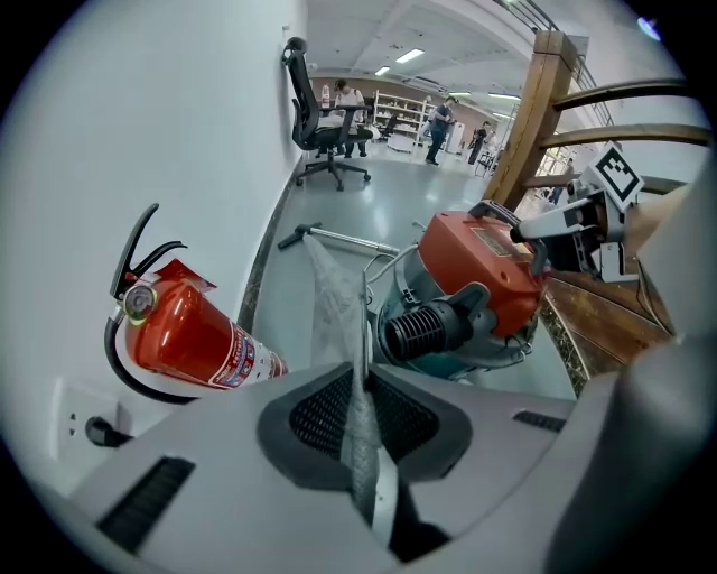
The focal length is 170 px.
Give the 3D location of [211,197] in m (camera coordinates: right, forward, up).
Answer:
(-0.389, 0.331, 0.228)

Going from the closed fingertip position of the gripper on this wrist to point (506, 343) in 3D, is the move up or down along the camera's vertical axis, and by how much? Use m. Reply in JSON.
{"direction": "down", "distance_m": 0.032}

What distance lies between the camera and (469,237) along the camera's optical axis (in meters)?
0.192

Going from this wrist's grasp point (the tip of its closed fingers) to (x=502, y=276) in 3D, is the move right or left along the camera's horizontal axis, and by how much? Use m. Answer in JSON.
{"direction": "right", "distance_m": 0.157}

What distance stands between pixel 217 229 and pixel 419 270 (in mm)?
516

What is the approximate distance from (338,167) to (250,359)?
165.9 centimetres

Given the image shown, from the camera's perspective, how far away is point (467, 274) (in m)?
0.177

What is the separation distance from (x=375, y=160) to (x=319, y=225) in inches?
75.78

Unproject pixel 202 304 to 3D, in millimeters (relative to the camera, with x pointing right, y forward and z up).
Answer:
(-213, 180, -28)

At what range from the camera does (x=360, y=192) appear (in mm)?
1293

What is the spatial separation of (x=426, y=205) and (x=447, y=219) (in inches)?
49.92

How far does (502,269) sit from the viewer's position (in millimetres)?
160

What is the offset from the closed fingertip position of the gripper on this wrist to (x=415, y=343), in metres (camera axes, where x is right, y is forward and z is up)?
(0.048, 0.047, -0.005)

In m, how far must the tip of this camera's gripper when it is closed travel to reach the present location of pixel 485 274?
0.153

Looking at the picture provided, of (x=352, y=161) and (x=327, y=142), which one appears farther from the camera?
(x=352, y=161)

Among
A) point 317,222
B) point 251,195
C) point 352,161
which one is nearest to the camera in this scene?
point 251,195

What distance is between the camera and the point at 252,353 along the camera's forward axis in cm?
27.4

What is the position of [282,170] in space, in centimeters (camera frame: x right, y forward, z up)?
(-53.9, 101.2, 80.9)

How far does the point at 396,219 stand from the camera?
1.065 metres

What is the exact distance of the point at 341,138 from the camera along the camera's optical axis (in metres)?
0.985

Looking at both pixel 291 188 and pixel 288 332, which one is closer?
pixel 288 332

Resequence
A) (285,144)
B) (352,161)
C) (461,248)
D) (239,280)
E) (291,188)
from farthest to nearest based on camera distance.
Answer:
(352,161) > (291,188) > (285,144) > (239,280) > (461,248)

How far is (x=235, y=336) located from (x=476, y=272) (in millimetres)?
352

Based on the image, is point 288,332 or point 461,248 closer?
point 461,248

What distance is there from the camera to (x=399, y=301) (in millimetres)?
273

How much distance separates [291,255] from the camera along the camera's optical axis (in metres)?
0.755

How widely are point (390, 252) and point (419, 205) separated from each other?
0.778 m
